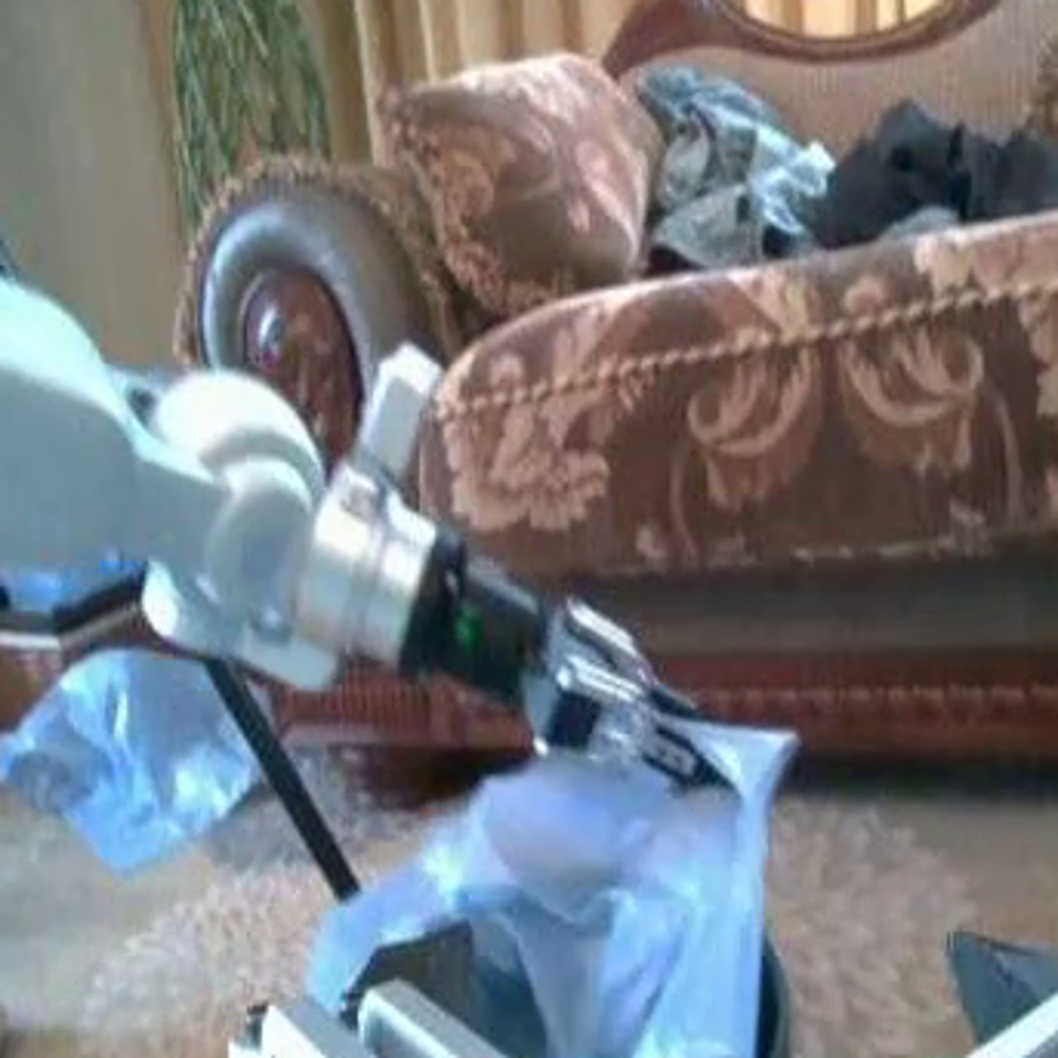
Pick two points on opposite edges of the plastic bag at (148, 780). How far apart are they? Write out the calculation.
Actual span ≈ 30.4 cm
Opposite edges: (56, 684), (199, 833)
Span in pixels = √((199 − 56)² + (833 − 684)²) = 207 px
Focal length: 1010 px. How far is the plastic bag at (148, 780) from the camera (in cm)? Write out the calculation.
Depth = focal length × actual span / span in pixels = 1010 × 30.4 / 207 = 148.3 cm
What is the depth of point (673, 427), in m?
1.012
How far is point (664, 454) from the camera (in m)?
1.019
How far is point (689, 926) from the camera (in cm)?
49.6
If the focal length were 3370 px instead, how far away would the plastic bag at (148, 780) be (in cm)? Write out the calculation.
Depth = focal length × actual span / span in pixels = 3370 × 30.4 / 207 = 494.9 cm
